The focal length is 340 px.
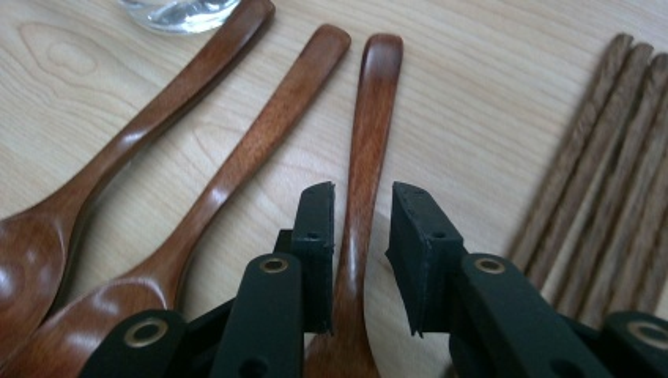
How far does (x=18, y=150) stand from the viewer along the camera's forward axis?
13.2cm

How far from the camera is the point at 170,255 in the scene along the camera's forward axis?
4.35 inches

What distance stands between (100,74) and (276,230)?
10.2 cm

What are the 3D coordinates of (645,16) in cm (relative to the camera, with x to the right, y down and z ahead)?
(13.7, -7.6, 15.0)

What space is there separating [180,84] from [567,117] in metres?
0.153

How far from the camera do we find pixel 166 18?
14.2 centimetres

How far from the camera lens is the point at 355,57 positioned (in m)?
0.144

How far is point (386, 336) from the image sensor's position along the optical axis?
11.0 centimetres

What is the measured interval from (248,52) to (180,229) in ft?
0.260

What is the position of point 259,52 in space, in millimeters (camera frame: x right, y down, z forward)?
(-31, -58, 145)

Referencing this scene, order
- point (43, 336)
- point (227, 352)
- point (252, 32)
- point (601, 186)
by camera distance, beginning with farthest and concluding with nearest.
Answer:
1. point (252, 32)
2. point (601, 186)
3. point (43, 336)
4. point (227, 352)

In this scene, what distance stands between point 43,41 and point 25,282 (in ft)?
0.350

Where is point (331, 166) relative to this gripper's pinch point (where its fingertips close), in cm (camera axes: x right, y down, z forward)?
(-0.9, -1.5, 1.6)

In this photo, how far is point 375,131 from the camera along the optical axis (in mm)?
126

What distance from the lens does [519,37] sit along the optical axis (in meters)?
0.147

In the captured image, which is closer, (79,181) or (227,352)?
(227,352)

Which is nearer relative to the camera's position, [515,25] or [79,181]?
[79,181]

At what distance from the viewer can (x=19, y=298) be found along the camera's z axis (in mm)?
104

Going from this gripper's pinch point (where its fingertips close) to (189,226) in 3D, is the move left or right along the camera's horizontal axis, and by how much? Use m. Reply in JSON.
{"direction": "left", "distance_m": 0.056}

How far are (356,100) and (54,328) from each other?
123 mm

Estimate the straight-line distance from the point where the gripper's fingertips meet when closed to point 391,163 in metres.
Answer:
0.027

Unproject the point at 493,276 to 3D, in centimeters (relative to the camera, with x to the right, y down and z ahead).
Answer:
(3.1, 1.7, 6.5)

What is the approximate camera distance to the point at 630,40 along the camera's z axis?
13.8 cm

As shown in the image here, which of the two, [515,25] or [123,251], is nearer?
[123,251]

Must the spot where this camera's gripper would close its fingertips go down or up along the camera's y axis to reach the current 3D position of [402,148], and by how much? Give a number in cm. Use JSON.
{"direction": "up", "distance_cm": 2.2}

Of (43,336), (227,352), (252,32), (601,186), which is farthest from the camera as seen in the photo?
(252,32)

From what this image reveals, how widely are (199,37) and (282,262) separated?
0.122 metres
